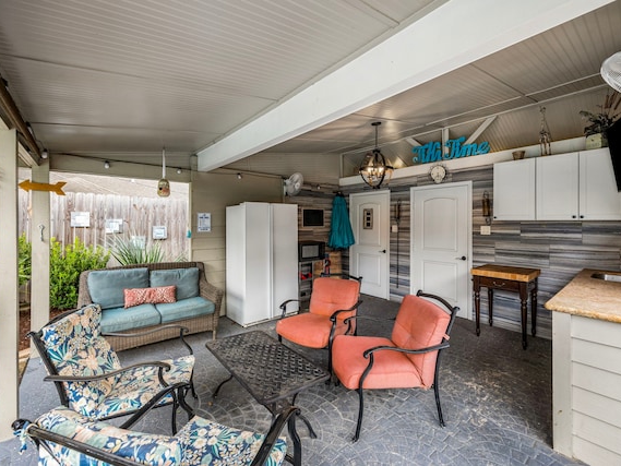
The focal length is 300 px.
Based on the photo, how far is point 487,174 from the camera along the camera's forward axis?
4.01 meters

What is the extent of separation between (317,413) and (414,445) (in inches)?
28.1

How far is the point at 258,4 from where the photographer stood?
4.65 ft

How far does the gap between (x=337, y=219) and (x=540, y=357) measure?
12.0 ft

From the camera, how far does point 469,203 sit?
13.8 feet

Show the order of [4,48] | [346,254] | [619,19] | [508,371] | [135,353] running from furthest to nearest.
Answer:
[346,254] → [135,353] → [508,371] → [619,19] → [4,48]

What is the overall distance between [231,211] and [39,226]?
6.83 ft

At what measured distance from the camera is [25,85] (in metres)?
1.97

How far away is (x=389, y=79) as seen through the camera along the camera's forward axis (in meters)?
1.73

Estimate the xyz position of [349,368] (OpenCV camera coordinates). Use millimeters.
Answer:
(274, 932, 2070)

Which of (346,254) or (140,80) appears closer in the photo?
(140,80)

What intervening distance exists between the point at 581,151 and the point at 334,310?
123 inches

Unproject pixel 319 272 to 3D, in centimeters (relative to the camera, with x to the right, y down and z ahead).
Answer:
(17, 74, 568)

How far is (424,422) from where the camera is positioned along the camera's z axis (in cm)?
213

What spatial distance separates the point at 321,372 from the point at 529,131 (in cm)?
409

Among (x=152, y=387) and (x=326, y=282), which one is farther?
(x=326, y=282)

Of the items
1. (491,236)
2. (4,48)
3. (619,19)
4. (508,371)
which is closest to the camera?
(4,48)

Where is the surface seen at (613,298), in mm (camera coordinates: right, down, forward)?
(1987, 428, 1909)

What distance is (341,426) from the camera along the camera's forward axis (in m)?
2.12

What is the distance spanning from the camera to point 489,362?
3009 mm

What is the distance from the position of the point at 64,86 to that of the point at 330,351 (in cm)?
264

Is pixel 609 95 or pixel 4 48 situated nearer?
pixel 4 48

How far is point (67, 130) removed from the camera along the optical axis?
2.88 meters
